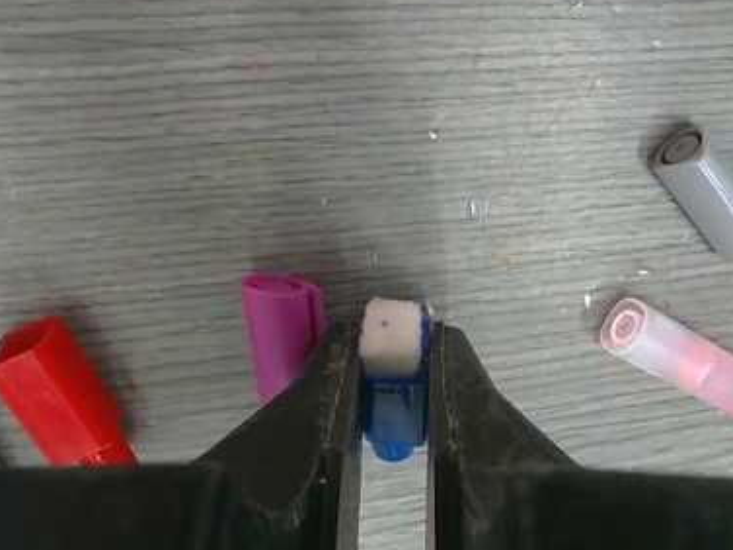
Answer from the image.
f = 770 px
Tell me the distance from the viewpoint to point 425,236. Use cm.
approximately 14.9 centimetres
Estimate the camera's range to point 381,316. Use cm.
approximately 12.6 centimetres
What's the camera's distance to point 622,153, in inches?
approximately 5.9 inches
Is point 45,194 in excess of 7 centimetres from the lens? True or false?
true
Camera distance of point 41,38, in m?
approximately 0.124 metres
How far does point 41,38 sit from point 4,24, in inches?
approximately 0.2 inches
